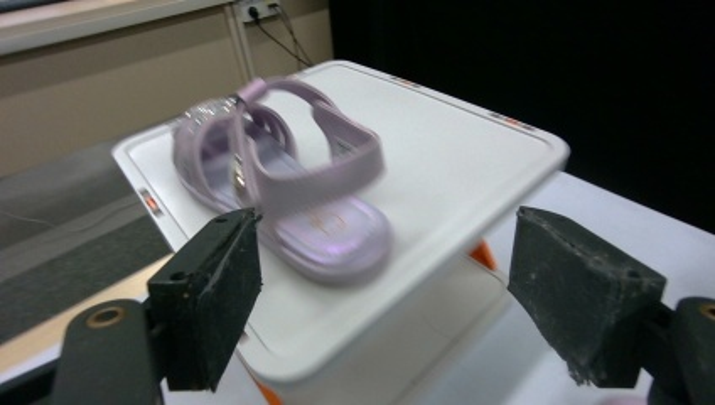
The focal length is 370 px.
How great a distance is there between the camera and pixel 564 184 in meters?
0.482

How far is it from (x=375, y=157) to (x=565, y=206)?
1.161 feet

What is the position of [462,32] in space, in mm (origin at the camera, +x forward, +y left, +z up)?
(1114, -322, 520)

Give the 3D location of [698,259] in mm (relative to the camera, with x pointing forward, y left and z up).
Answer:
(378, -355, -58)

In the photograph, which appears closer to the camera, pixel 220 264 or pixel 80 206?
pixel 220 264

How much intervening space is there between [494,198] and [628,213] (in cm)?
32.8

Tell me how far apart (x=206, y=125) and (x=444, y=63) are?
1153 millimetres

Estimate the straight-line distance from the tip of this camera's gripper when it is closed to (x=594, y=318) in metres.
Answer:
0.059

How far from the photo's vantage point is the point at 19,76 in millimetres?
1138

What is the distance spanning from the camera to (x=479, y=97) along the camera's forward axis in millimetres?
1163

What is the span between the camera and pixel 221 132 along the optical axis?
0.237 m

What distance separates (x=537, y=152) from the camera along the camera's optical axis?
247 mm

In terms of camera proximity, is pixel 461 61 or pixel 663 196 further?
pixel 461 61

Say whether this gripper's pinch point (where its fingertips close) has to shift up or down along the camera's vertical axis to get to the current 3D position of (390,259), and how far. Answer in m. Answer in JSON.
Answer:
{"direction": "down", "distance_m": 0.021}

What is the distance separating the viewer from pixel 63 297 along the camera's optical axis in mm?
1290

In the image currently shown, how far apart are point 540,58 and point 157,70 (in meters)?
1.329

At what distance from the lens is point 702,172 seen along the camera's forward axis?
763 mm

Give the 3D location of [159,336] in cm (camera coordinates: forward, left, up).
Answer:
(6.3, 3.4, -2.3)

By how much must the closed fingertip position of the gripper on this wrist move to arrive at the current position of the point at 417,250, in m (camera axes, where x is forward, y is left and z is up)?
(0.075, -0.021, -0.017)

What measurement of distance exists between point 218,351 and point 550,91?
1.085 metres

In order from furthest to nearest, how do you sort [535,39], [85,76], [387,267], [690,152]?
[85,76] → [535,39] → [690,152] → [387,267]

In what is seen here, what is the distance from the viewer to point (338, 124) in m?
0.228

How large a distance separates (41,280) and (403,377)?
1.608 m

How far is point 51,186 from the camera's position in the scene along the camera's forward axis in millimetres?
1789

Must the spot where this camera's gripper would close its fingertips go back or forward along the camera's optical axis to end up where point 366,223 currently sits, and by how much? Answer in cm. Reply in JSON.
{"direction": "forward", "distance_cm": 7.7}

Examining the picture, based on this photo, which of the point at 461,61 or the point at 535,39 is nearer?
the point at 535,39

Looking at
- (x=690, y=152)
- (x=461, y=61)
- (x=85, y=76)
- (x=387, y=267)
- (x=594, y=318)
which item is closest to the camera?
(x=594, y=318)
